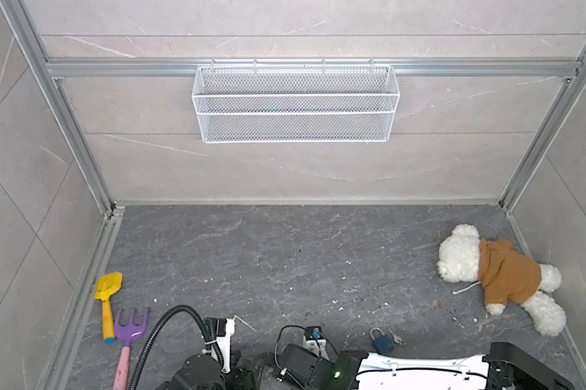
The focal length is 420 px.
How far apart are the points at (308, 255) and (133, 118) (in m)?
0.564
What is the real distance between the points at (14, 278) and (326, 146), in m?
0.784
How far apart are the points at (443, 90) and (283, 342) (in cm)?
70.3
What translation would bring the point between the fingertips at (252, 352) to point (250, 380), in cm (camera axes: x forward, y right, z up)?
-8.9, 0.5, -2.4
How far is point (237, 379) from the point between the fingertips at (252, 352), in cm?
10.6
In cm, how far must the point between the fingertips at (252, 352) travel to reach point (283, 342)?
15.6
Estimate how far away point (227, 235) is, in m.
1.161
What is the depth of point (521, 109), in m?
1.039
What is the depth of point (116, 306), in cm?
101.4
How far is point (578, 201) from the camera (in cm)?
99.6
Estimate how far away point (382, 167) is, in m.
1.176
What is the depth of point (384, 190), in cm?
124.0
